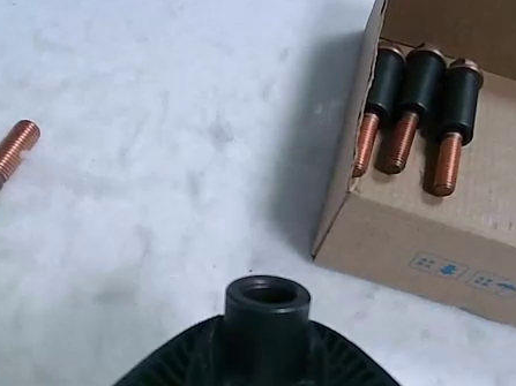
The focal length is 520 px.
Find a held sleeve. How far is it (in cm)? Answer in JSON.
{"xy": [261, 385], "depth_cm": 11.9}
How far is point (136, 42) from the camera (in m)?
0.25
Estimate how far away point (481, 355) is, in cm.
20.5
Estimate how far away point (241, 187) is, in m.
0.22
